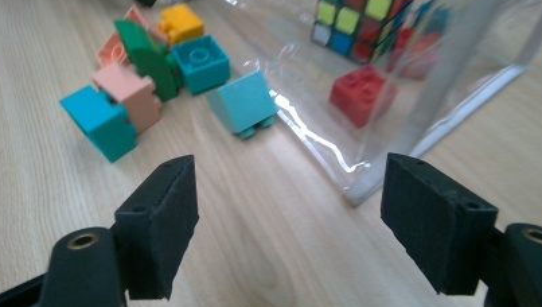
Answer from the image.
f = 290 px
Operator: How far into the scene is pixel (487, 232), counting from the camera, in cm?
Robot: ~6.7 cm
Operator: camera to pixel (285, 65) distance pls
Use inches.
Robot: ~9.1 in
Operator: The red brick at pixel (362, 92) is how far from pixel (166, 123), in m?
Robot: ~0.131 m
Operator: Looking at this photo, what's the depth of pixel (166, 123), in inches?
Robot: ~7.6 in
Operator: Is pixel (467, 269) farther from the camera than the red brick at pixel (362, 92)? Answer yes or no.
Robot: No
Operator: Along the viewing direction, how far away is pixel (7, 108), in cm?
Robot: ~19.4 cm
